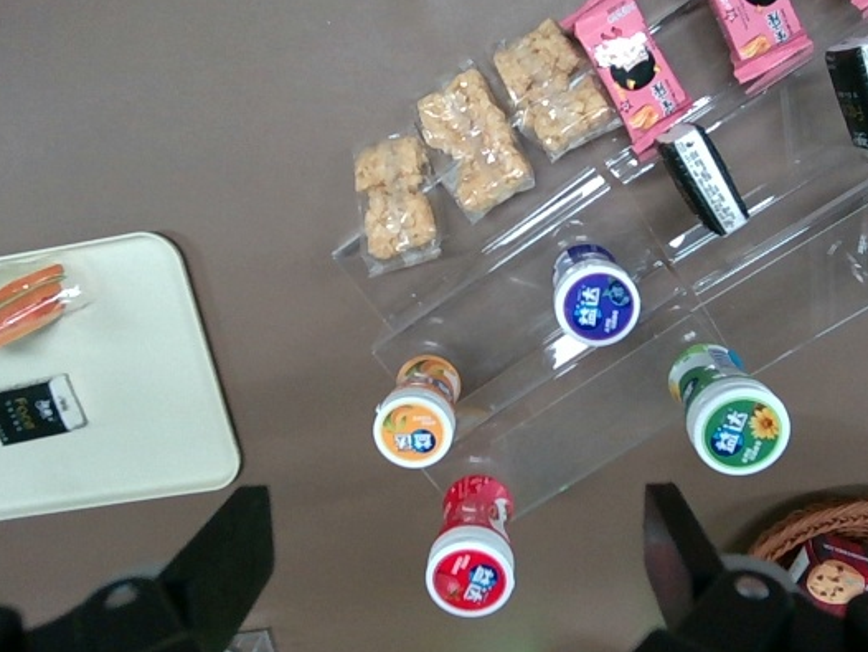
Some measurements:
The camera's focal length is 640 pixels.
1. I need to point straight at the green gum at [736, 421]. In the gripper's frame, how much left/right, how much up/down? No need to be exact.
0.14 metres to the right and 0.06 metres down.
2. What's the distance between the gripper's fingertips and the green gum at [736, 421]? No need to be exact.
~0.25 metres.
